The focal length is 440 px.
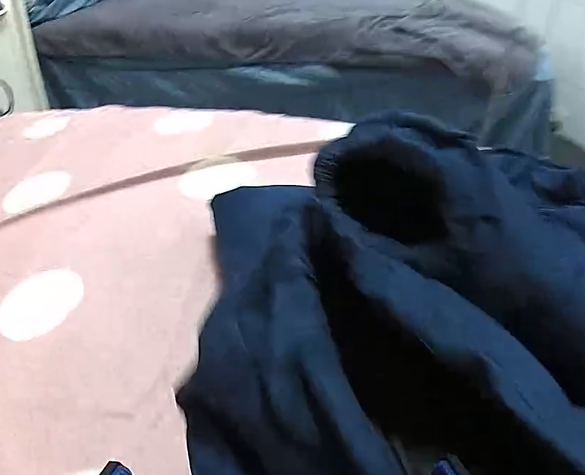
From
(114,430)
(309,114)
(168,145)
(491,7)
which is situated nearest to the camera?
(114,430)

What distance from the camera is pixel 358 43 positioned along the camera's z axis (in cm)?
87.1

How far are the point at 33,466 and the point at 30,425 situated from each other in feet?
0.09

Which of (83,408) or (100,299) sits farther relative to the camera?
(100,299)

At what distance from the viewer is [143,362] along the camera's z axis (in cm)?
26.3

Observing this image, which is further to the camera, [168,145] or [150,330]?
[168,145]

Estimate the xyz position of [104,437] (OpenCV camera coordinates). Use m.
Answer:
(-0.111, 0.112, 0.221)

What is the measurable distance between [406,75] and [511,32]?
11.72 inches

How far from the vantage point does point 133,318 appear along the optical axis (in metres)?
0.29

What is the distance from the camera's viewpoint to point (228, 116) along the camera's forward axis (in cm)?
54.9

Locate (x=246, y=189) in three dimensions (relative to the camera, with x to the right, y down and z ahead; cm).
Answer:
(-3.7, -4.0, 35.9)

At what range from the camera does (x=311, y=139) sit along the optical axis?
0.51 metres

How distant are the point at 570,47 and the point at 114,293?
61.07 inches

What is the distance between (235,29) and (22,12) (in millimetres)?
544

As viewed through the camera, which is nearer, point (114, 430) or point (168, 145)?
point (114, 430)

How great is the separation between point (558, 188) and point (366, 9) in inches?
31.20

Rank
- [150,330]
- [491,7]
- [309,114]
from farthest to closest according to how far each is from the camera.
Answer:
[491,7]
[309,114]
[150,330]

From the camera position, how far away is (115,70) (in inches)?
47.18

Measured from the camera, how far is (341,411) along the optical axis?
0.14m

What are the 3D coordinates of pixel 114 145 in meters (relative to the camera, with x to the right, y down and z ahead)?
(-0.205, -0.117, 0.486)

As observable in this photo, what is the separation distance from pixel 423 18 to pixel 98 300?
2.966 feet

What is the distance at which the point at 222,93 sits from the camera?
42.95 inches

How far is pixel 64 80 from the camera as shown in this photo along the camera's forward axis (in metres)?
1.30
